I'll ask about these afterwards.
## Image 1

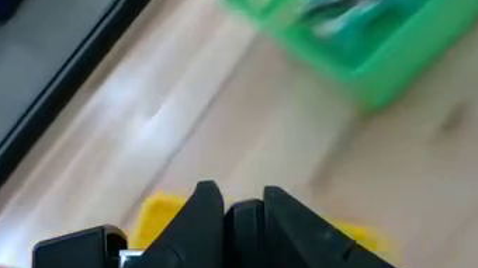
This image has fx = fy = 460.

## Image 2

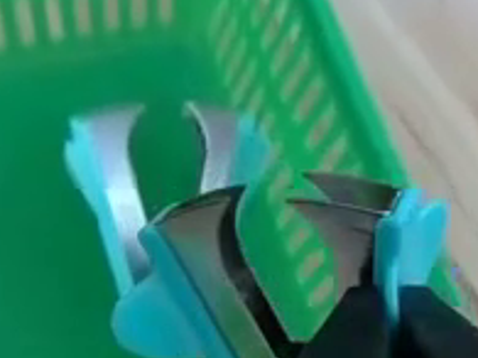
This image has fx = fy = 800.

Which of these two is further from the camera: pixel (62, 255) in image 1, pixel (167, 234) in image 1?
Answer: Pixel (62, 255) in image 1.
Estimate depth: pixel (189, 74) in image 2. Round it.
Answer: About 22 cm.
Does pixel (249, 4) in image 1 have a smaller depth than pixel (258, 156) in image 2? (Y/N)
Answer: N.
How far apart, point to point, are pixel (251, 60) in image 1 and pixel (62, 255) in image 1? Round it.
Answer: About 26 cm.
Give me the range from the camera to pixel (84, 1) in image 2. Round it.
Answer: About 20 cm.
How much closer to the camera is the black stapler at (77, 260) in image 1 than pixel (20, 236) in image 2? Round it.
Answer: 7 cm.
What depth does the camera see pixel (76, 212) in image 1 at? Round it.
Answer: About 34 cm.
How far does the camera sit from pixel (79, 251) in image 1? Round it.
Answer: About 12 cm.
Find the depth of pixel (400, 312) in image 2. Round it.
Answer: About 9 cm.
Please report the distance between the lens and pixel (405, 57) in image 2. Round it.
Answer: About 23 cm.
